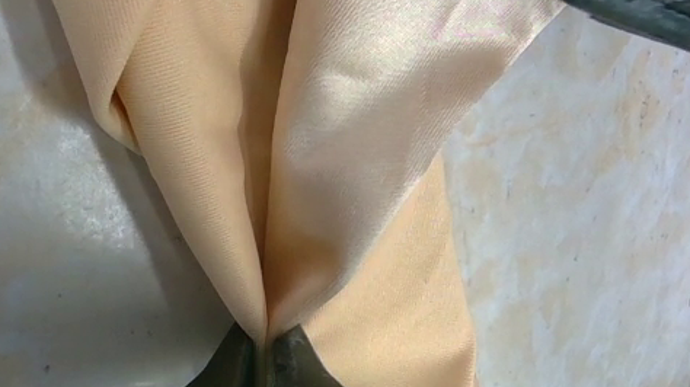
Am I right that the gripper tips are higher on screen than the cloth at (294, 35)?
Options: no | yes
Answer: no
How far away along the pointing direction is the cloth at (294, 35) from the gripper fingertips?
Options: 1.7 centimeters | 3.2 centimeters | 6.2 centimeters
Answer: 3.2 centimeters
